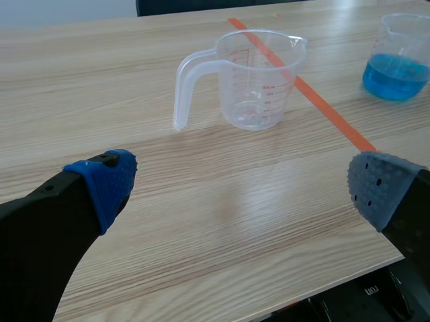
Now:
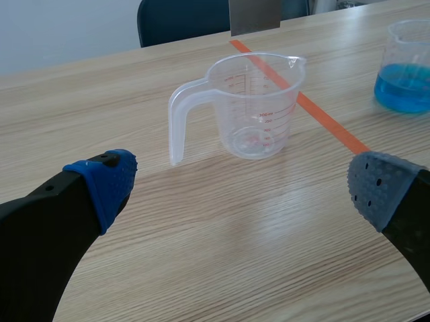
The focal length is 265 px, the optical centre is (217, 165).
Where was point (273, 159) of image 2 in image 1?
[269, 132]
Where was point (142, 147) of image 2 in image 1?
[147, 113]
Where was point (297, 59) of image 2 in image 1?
[299, 39]
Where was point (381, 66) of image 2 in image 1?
[372, 54]
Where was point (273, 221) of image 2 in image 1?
[267, 184]
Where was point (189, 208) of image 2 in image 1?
[191, 169]
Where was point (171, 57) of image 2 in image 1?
[170, 29]
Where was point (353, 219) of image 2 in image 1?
[337, 186]
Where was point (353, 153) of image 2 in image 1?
[340, 132]
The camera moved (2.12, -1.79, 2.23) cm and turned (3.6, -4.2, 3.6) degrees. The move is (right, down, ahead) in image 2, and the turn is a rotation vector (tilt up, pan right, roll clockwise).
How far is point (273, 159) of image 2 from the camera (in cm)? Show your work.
In image 1: (269, 132)
Lens distortion: small
Without the rotation = (269, 132) rotated by (-3.6, 4.2, -3.6) degrees = (287, 145)
Shift in x = 287 - 273 = 14 px
Pixels from centre = 287 - 217 = 70 px
Depth = (focal length * move right - pixels from centre * move ahead) / shift = (265 * 2.12 - 70 * 2.23) / 14 = (561.8 - 156.1) / 14 = 405.7 / 14 = 29.0 cm
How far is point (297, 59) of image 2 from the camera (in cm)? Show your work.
In image 1: (299, 39)
Lens distortion: small
Without the rotation = (299, 39) rotated by (-3.6, 4.2, -3.6) degrees = (311, 51)
Shift in x = 311 - 297 = 14 px
Pixels from centre = 311 - 217 = 94 px
Depth = (focal length * move right - pixels from centre * move ahead) / shift = (265 * 2.12 - 94 * 2.23) / 14 = (561.8 - 209.62) / 14 = 352.18 / 14 = 25.2 cm
